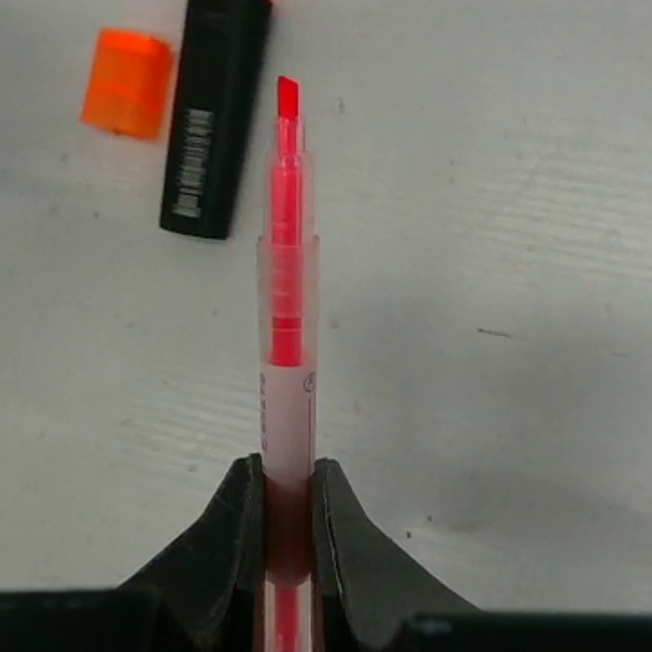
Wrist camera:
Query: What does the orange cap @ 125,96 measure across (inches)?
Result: 1.0 inches
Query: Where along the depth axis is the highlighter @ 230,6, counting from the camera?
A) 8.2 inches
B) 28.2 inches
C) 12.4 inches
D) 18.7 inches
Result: A
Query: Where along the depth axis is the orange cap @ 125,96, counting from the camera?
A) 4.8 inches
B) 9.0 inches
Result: B
